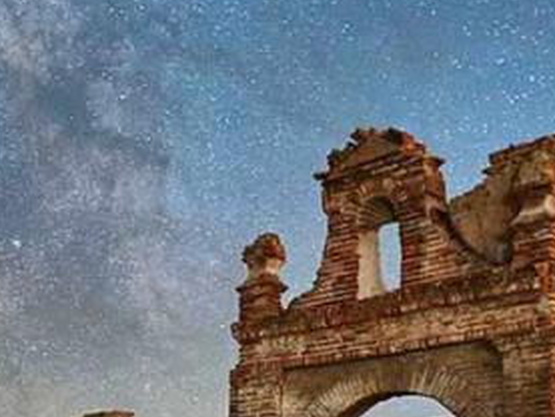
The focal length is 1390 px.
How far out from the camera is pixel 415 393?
43.5 feet

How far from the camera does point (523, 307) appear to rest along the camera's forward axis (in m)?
12.4

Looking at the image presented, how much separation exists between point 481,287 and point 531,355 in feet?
2.82

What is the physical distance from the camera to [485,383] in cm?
1261

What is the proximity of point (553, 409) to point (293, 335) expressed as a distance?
129 inches

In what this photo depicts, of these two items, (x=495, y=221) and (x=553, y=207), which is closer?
(x=553, y=207)

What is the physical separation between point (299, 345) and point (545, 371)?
3.02m

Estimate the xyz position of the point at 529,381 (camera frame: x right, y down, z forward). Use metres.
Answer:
(2.17, 1.50, 12.17)

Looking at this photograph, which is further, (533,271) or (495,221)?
(495,221)

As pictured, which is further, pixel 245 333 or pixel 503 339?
pixel 245 333

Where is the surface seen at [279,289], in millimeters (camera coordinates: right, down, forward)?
(21, 869, 14869)

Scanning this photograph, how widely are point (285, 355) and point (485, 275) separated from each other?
2.55 metres

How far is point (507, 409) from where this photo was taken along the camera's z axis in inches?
484

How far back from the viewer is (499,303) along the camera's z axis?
12608mm

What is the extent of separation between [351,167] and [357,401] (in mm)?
2425

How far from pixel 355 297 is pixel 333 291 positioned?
11.5 inches

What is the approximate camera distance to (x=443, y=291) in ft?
42.8

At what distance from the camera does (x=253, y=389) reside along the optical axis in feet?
47.6

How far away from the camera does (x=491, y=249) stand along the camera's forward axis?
1541 centimetres

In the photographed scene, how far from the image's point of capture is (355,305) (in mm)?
13811

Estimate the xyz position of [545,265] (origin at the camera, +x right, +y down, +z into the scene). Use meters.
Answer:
(2.33, 0.50, 12.32)
